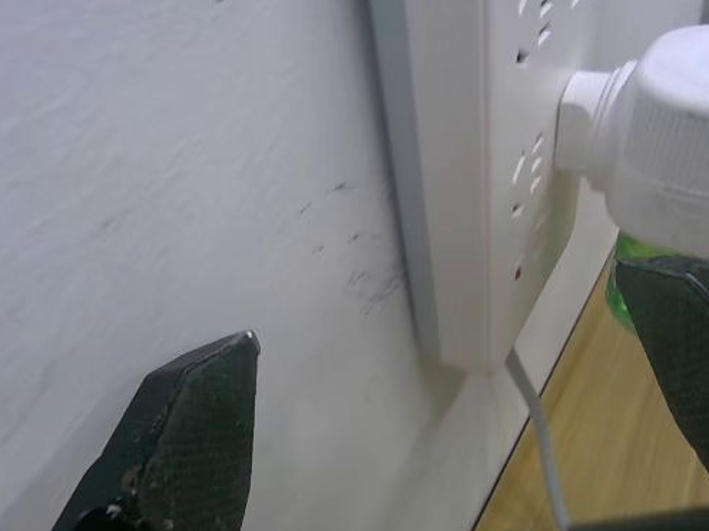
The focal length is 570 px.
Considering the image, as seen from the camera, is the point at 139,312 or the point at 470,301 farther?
the point at 470,301

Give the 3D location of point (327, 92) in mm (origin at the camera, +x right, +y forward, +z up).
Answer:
(-6, 121, 36)

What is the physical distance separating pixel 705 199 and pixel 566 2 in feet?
0.192

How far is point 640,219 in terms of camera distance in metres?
0.144

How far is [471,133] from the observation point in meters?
0.118

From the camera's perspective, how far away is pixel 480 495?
0.891 feet

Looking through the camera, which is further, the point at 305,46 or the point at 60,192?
the point at 305,46

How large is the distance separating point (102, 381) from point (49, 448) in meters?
0.013

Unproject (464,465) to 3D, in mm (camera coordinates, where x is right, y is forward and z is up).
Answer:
(49, 244, -89)

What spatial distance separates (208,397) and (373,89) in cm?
8.0

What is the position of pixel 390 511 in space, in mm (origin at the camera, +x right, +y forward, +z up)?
(13, 195, -87)

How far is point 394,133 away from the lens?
13.6 cm

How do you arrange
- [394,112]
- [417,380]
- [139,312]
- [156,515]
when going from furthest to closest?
[417,380], [394,112], [139,312], [156,515]

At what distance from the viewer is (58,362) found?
0.284ft

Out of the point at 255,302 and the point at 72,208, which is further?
the point at 255,302

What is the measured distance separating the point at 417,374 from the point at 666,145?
10.2 centimetres

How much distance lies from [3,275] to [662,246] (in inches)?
5.72

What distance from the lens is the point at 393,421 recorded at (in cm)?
18.0

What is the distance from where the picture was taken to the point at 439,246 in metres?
0.148

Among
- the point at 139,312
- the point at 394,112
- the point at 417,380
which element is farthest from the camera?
the point at 417,380

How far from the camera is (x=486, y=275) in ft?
0.476

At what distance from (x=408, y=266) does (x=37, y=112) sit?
10.4 centimetres

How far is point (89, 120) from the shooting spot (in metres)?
0.082
